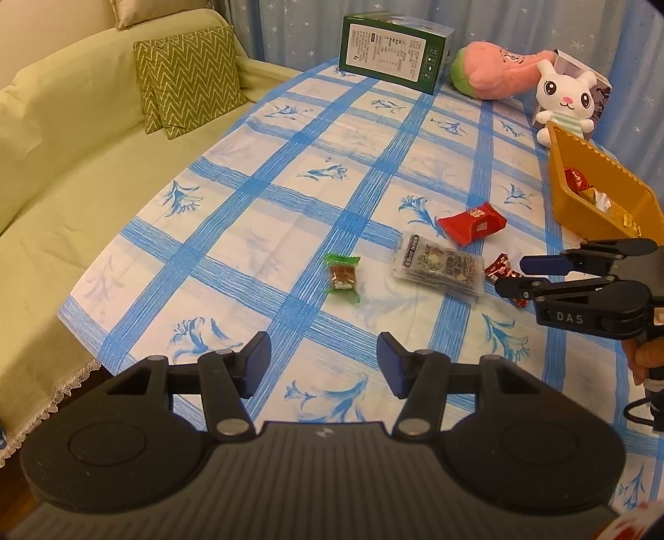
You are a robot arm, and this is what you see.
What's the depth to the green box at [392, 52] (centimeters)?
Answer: 48.5 centimeters
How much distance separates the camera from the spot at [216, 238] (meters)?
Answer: 0.285 meters
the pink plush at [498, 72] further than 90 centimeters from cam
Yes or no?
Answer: No
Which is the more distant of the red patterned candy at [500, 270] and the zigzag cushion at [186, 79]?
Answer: The zigzag cushion
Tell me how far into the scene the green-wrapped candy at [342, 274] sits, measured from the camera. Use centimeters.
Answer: 25.2 centimeters
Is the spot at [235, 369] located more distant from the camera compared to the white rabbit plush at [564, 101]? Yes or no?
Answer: No
